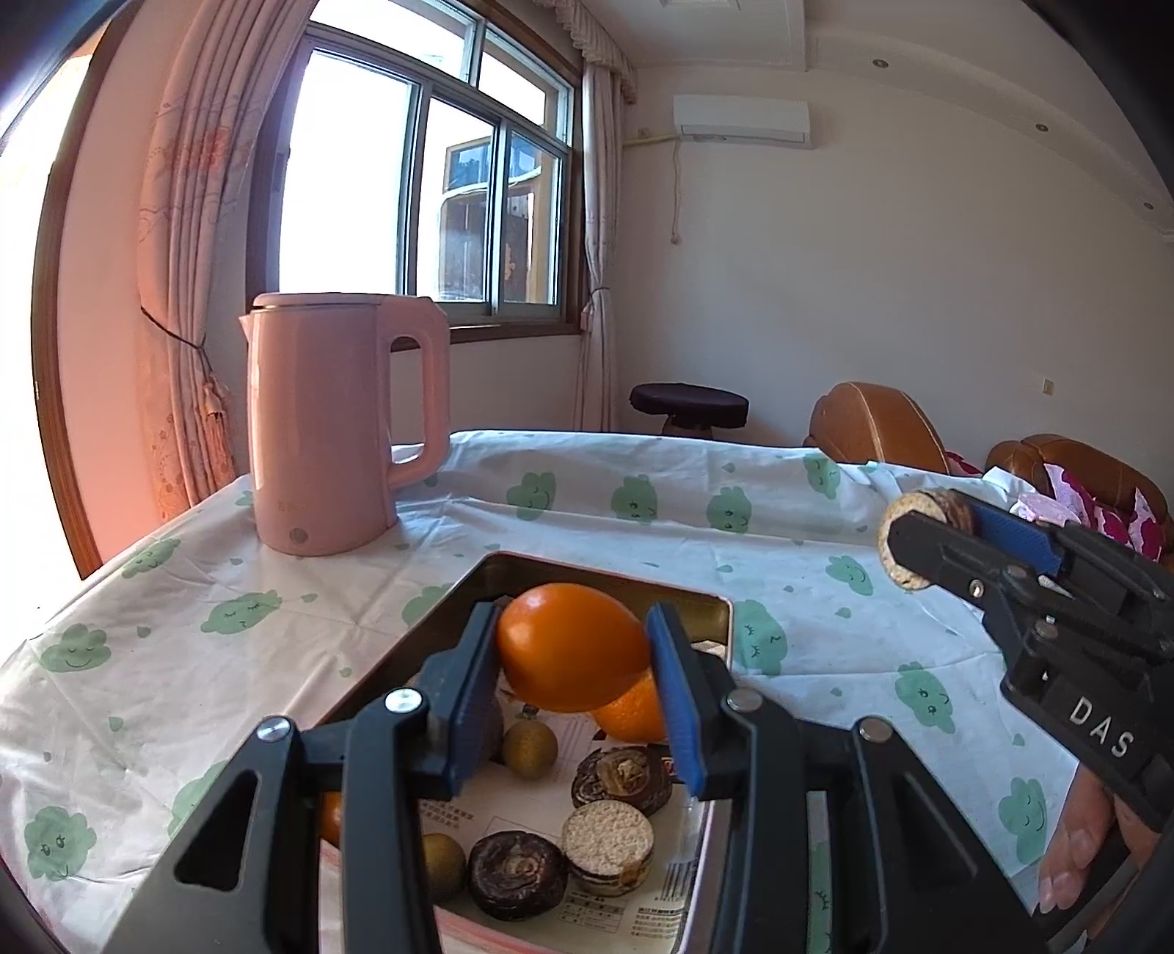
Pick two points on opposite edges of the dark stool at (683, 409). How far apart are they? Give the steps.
Actual span ≈ 56.2 cm
Edge pixels: (631, 404), (747, 416)
Apparent span = √((747 - 631)² + (416 - 404)²) = 117 px
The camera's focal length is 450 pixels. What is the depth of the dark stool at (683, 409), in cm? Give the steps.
Distance = focal length × actual span / apparent span = 450 × 56.2 / 117 = 216.2 cm
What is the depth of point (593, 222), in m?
1.98
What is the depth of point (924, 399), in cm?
192.2
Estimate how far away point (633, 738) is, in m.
0.18
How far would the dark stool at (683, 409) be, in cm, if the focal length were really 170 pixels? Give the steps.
Distance = focal length × actual span / apparent span = 170 × 56.2 / 117 = 81.7 cm
